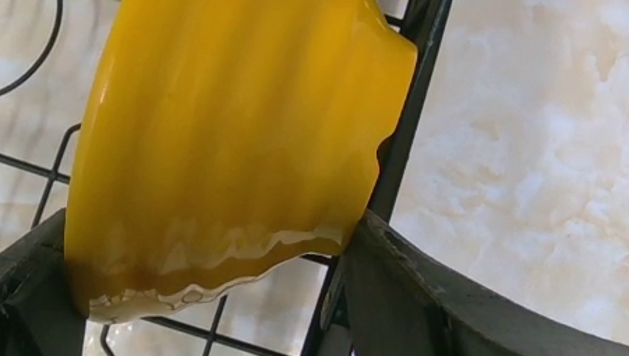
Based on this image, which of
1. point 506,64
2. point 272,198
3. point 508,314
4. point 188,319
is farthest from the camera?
point 506,64

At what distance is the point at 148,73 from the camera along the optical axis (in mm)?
96

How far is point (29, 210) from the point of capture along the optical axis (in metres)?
0.222

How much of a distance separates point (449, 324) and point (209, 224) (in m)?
0.046

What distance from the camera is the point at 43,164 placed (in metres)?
0.224

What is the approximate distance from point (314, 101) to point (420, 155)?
134mm

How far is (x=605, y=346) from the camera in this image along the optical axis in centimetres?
8.0

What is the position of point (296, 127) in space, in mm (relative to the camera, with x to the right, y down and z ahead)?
(-4, -10, 115)

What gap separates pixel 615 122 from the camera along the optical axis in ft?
0.832

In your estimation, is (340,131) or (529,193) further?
(529,193)

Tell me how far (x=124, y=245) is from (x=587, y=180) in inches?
7.94

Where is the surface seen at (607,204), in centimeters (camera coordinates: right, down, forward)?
(11.2, 1.0, 25.1)

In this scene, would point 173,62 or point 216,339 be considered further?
point 216,339

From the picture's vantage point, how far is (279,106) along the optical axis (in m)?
0.112

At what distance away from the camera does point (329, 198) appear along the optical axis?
0.123 meters

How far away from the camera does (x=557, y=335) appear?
84 mm

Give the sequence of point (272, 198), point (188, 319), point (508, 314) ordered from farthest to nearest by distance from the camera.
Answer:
1. point (188, 319)
2. point (272, 198)
3. point (508, 314)

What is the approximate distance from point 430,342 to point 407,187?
0.153m

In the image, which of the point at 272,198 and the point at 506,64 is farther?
the point at 506,64

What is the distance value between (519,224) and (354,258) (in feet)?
0.415

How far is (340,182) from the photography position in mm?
123

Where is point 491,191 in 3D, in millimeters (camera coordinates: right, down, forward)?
(68, 5, 246)

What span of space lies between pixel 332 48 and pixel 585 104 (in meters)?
0.171
